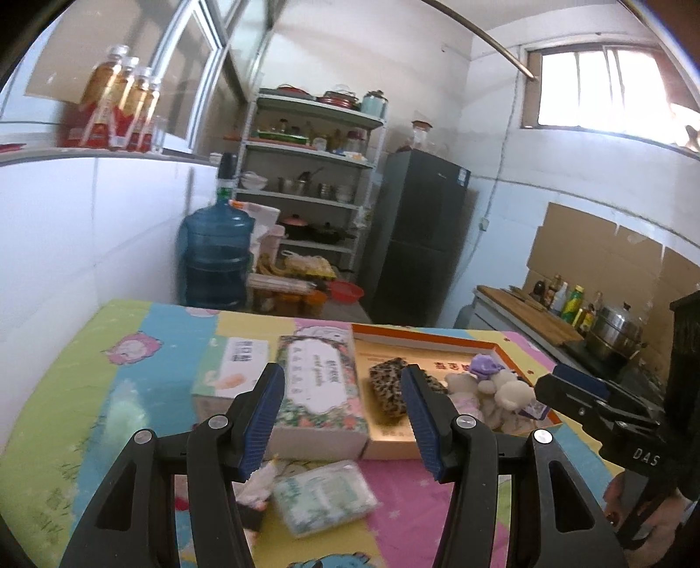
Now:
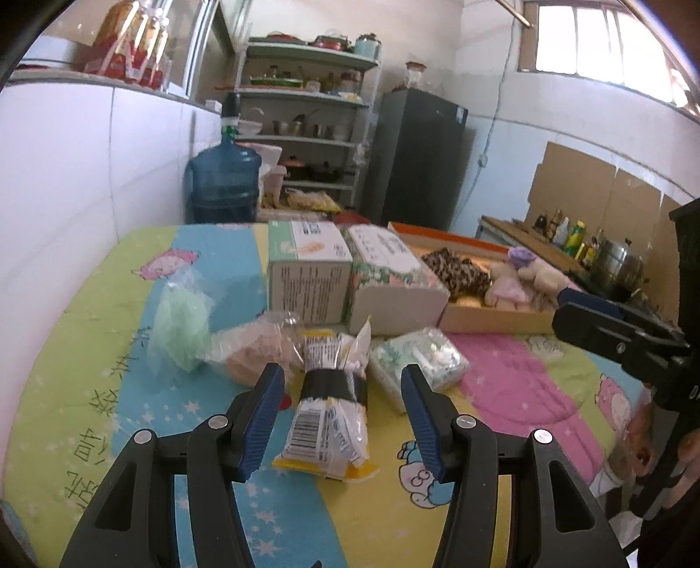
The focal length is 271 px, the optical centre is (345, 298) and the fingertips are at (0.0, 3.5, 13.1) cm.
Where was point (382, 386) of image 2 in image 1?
[279, 516]
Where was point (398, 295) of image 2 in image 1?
[309, 435]
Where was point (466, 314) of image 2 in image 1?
[393, 447]
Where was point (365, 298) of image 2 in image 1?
[277, 435]
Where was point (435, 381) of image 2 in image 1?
[328, 520]
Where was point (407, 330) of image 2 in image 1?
[327, 459]
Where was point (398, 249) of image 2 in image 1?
[329, 378]
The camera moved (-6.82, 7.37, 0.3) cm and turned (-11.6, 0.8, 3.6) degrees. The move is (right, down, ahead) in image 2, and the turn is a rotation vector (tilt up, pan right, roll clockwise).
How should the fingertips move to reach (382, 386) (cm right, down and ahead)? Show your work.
In image 1: (279, 516)
Lens distortion: too large to triangulate
Depth by eye ≈ 18.1 cm
Right of the camera ≈ 2.6 cm
Down from the camera ≈ 6.2 cm
From the fingertips = (right, down, depth) − fingertips = (2.6, 6.2, 18.1) − (0.0, 3.5, 13.1) = (2.6, 2.7, 5.0) cm
Would the fingertips close on that exact spot? no
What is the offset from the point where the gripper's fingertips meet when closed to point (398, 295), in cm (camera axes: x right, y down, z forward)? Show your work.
In image 1: (309, 435)
Lens distortion: large, but it mostly cancels out here
Without the rotation = (309, 435) rotated by (11.6, -0.8, -3.6) degrees = (314, 374)
Shift in x = 314 − 398 = -84 px
Pixels from centre = 314 − 345 = -31 px
Depth = (focal length × move right − pixels from centre × move ahead) ÷ shift = (271 × (-6.82) − (-31) × 0.3) ÷ (-84) = (-1848.22 − (-9.3)) ÷ (-84) = -1838.92 ÷ (-84) = 21.9 cm
Right of the camera = (x − centre x) × depth ÷ focal length = (398 − 345) × 21.9 ÷ 271 = 4.3 cm
Down from the camera = (y − centre y) × depth ÷ focal length = (295 − 298) × 21.9 ÷ 271 = -0.2 cm
From the fingertips = (right, down, depth) − fingertips = (4.3, -0.2, 21.9) − (0.0, 3.5, 13.1) = (4.3, -3.7, 8.8) cm
Would the fingertips close on that exact spot? no
